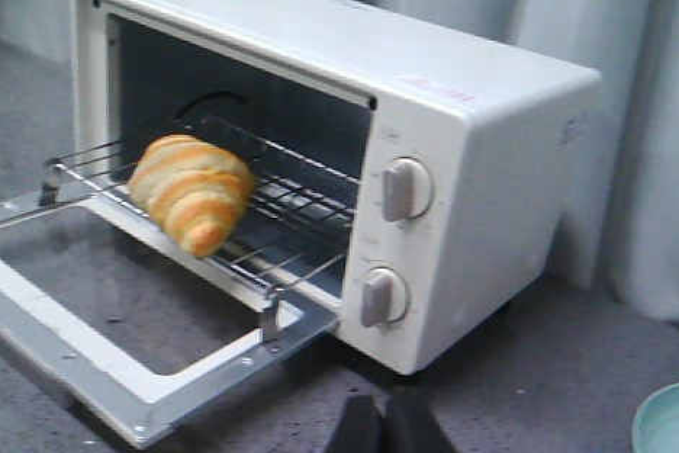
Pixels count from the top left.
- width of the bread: 8.4 cm
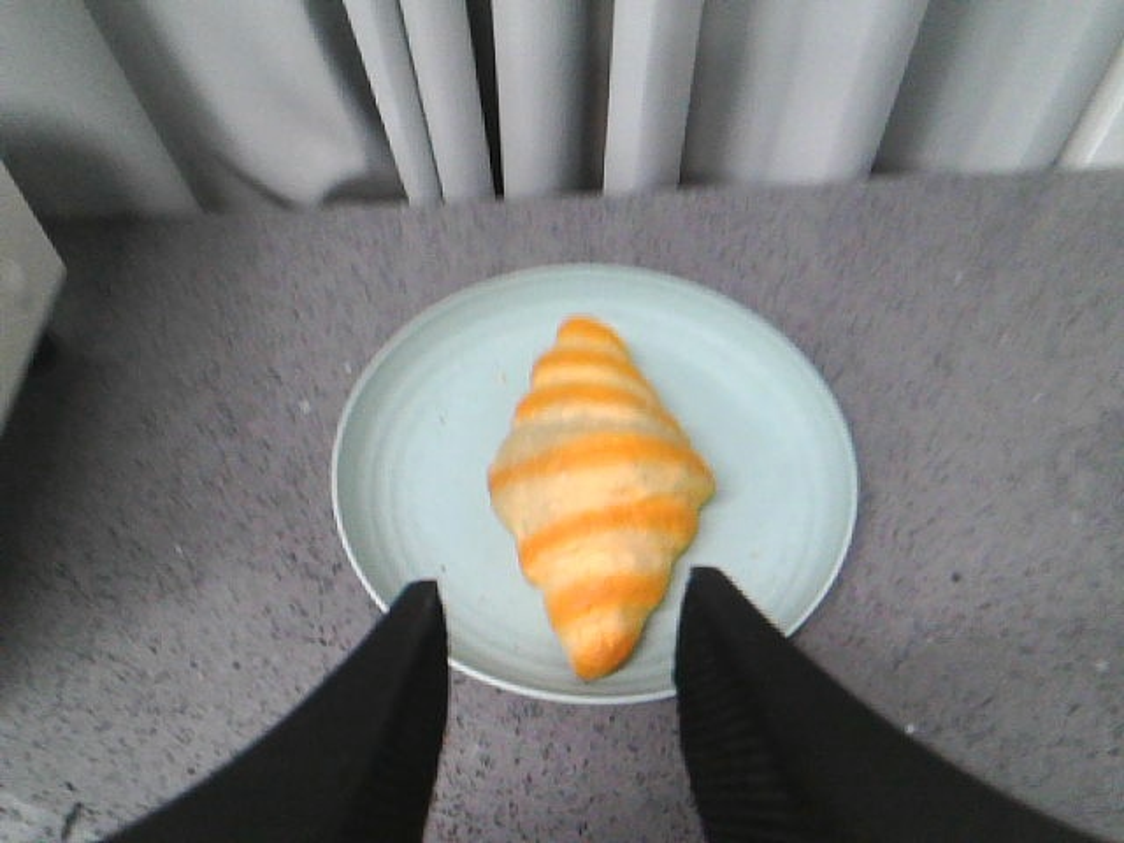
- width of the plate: 20.0 cm
